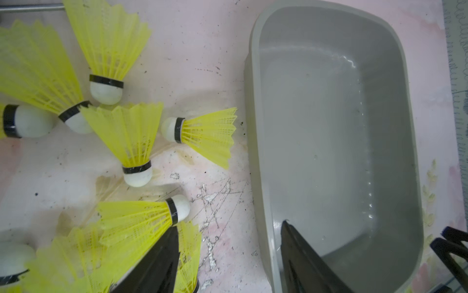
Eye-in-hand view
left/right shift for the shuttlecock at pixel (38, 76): 147 mm left
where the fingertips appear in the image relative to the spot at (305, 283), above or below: above
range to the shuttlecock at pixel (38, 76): 125 mm
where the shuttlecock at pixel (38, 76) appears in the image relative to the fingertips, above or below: above
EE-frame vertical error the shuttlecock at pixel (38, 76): 73 mm up
